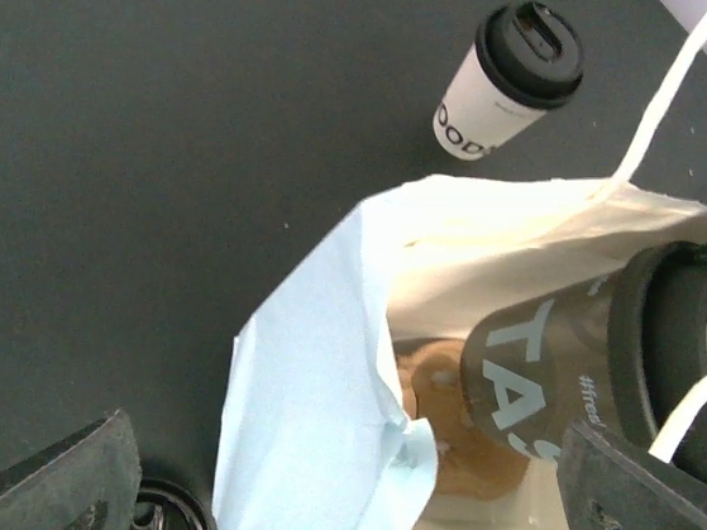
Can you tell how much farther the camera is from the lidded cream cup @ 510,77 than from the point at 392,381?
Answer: About 0.24 meters
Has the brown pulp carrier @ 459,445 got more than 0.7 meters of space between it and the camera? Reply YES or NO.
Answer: NO
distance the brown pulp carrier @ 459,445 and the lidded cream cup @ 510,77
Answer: About 0.27 meters
